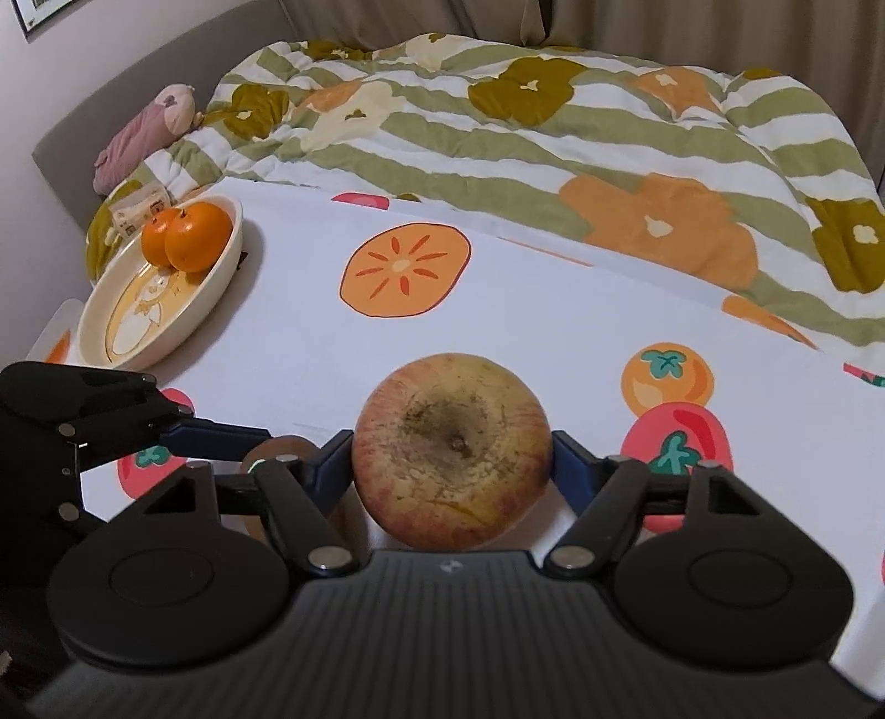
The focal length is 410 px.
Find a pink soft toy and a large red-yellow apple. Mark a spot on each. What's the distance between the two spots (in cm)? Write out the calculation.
Pink soft toy: at (170, 115), depth ≈ 81.4 cm
Large red-yellow apple: at (449, 438), depth ≈ 11.7 cm
Offset in the image plane ≈ 99.7 cm
Depth offset = 81.4 − 11.7 = 69.7 cm
Straight-line distance = √(offset in the image plane² + depth offset²) = √(99.7² + 69.7²) = 121.6 cm
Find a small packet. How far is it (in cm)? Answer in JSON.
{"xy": [133, 210], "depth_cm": 73.6}
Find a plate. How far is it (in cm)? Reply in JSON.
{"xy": [139, 310], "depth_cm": 29.6}
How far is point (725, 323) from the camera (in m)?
0.189
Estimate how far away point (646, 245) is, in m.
0.452
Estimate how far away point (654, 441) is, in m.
0.165
